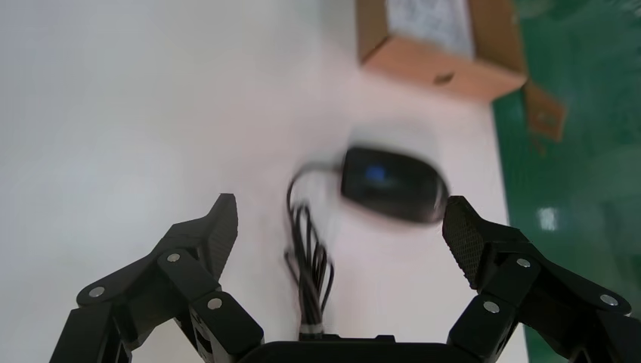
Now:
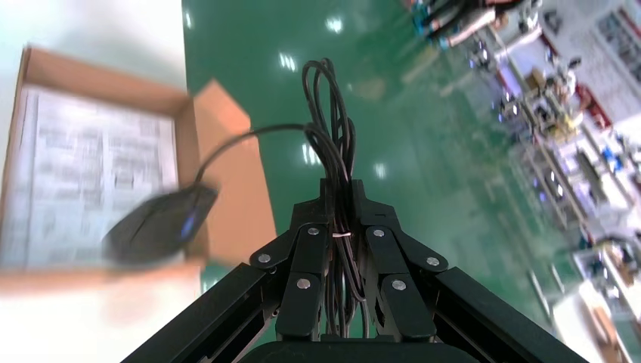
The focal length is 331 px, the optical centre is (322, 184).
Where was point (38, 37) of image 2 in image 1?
out of view
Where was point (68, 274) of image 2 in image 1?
[434, 55]
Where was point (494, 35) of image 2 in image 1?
out of view
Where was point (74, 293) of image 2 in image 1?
[407, 92]
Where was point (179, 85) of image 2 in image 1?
out of view
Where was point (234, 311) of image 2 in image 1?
on the gripper
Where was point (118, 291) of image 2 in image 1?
[436, 100]
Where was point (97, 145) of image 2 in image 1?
out of view
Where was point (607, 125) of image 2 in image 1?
out of view
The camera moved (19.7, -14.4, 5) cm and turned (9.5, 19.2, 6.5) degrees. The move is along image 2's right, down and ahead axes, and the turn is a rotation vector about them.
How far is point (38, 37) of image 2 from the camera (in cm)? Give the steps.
Match in image 1: out of view, so can't triangulate
Estimated depth ~ 38.6 cm
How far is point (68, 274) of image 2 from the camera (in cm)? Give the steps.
Match in image 1: (434, 55)
Lens distortion: small
Corrected for the turn = (434, 55) rotated by (-9.5, -19.2, -6.5) degrees = (306, 115)
Shift in x = 306 - 68 = 238 px
Pixels from centre = 306 - 322 = -16 px
Depth = (focal length * move right - pixels from centre * move ahead) / shift = (331 * 19.7 - (-16) * 5) / 238 = (6520.7 - (-80)) / 238 = 6600.7 / 238 = 27.7 cm
